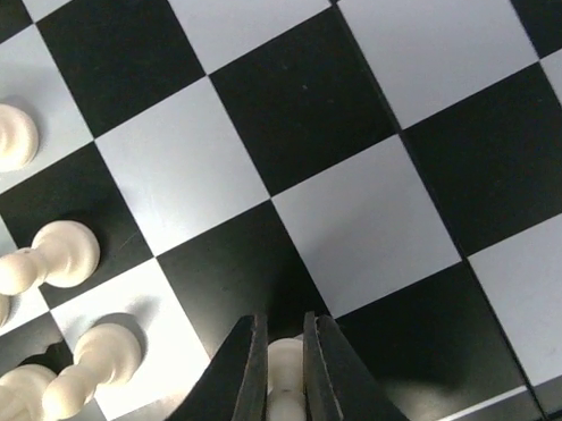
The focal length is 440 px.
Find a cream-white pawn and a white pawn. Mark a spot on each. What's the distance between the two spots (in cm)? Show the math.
Cream-white pawn: pixel (109, 355), depth ≈ 10.1 cm
White pawn: pixel (64, 255), depth ≈ 9.9 cm
Difference in the image plane ≈ 2.5 cm
Depth difference = 10.1 − 9.9 = 0.2 cm
Straight-line distance = √(difference in the image plane² + depth difference²) = √(2.5² + 0.2²) = 2.5 cm
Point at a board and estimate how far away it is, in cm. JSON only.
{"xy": [366, 119], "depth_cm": 9.8}
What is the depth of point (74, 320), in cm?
11.0
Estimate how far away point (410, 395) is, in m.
0.101
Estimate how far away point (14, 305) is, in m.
0.111
